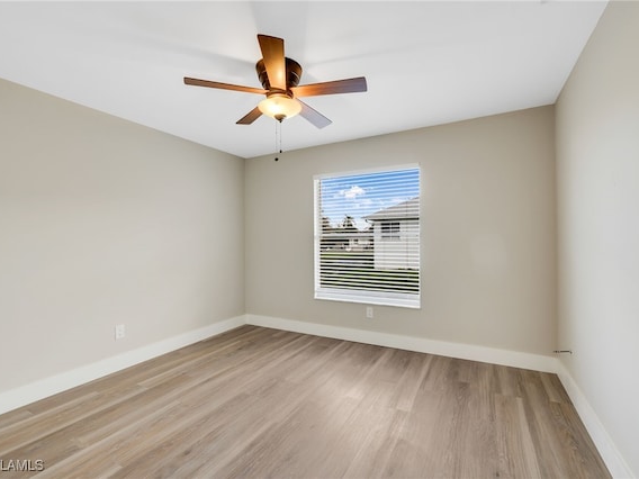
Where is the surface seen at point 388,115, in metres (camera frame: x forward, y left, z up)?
(2.93, -0.69, 1.24)

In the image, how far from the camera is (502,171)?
289cm

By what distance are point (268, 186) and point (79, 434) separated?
324 cm

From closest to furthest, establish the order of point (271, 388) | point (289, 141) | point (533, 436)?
point (533, 436)
point (271, 388)
point (289, 141)

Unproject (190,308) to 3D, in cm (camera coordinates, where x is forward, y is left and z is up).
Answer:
(371, 159, -86)

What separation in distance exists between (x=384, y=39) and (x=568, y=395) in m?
2.94

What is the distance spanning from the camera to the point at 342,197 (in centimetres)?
387

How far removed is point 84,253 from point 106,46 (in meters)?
1.77

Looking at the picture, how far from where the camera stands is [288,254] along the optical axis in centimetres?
418

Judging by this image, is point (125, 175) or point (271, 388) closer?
point (271, 388)

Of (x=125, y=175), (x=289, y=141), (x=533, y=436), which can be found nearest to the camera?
(x=533, y=436)

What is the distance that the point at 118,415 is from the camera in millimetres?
2213

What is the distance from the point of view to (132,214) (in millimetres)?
3117

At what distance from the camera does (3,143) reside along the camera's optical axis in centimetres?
230

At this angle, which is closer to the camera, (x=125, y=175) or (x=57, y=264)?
(x=57, y=264)

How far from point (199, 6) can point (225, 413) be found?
2604 mm

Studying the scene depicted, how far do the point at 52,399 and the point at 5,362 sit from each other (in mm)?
454

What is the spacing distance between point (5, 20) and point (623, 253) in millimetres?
3508

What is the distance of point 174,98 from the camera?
102 inches

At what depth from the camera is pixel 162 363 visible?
3.12 metres

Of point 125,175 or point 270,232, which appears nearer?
point 125,175

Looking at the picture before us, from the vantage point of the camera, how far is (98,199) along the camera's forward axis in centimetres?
285

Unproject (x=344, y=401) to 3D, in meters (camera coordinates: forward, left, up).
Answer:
(2.33, -0.20, -1.28)
